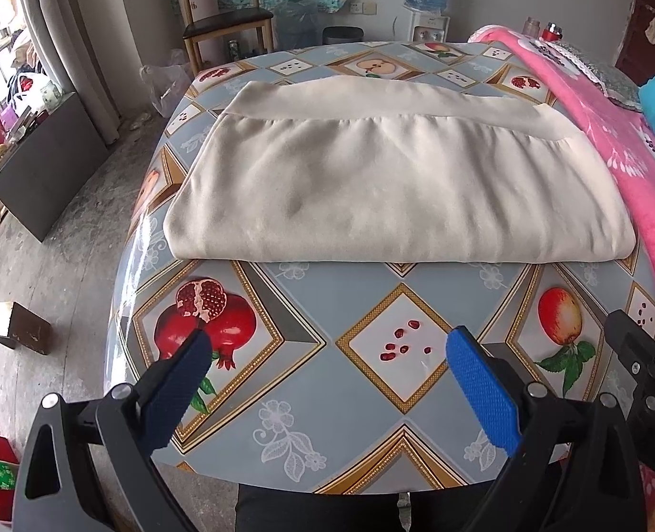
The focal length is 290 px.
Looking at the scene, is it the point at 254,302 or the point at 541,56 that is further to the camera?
the point at 541,56

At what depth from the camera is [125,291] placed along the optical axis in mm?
219

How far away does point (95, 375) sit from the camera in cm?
60.4

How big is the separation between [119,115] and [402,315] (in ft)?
6.109

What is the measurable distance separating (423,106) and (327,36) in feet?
4.847

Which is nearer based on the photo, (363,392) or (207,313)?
(363,392)

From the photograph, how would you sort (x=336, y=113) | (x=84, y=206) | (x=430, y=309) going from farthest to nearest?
(x=84, y=206) → (x=336, y=113) → (x=430, y=309)

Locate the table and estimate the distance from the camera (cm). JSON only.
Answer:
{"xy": [328, 300], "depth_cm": 20.8}

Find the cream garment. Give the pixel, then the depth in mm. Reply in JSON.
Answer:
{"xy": [395, 185], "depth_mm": 225}

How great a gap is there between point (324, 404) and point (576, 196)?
12.17 inches

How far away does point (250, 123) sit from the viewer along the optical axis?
0.905 feet

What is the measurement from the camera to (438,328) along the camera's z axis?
195 mm

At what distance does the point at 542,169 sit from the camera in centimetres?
23.7

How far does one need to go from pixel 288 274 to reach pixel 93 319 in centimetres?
85.9

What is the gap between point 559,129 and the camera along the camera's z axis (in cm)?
27.5

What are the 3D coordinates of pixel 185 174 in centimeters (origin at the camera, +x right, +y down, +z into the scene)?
(-15.7, -9.9, 28.3)

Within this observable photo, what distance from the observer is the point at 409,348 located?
0.188m

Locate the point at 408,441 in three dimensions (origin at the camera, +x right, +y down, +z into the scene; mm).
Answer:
(52, 114, 160)

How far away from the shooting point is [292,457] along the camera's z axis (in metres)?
0.158
